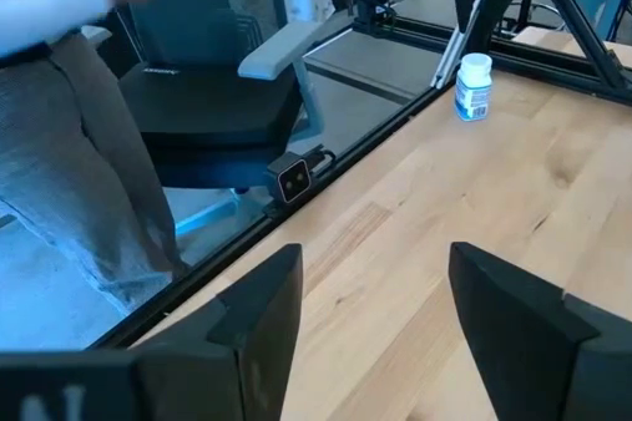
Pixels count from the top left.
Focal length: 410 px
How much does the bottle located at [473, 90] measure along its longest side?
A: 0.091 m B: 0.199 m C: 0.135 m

A: 0.091 m

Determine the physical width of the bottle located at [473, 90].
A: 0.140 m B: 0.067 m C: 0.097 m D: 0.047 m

D: 0.047 m

